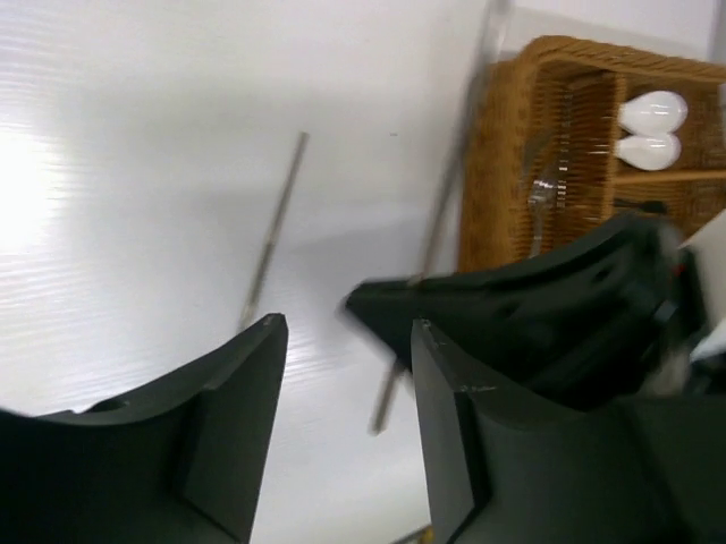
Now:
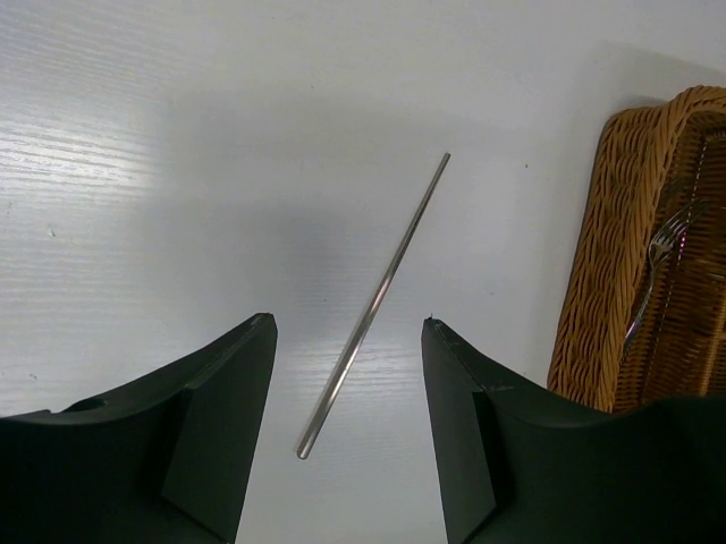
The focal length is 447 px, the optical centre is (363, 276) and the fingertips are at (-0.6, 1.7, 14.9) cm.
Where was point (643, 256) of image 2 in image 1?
[519, 211]
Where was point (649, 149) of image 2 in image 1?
[505, 104]
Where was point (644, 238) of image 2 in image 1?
[516, 193]
